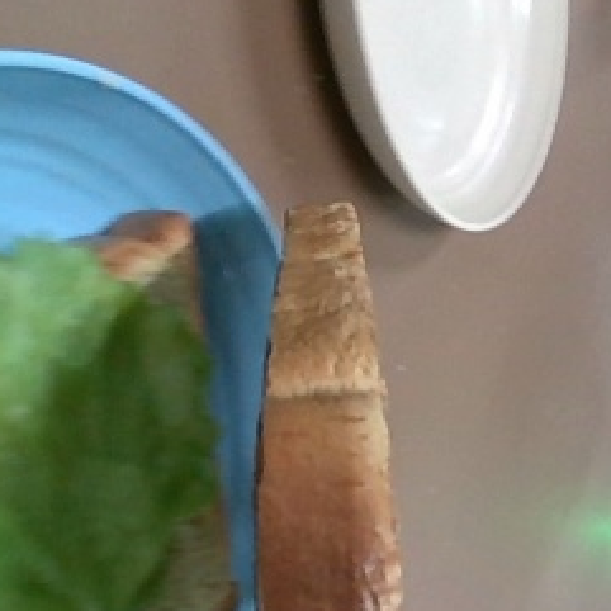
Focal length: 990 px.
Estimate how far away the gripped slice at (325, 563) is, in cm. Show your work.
Physical span ~ 1.8 cm
Opposite edges: (257, 565), (398, 561)
Span in pixels = sqrt((398 - 257)**2 + (565 - 561)**2) = 141 px
Depth = focal length * physical span / span in pixels = 990 * 1.8 / 141 = 12.6 cm
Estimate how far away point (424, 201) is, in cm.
36.2
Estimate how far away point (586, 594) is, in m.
0.663
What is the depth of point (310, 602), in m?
0.121
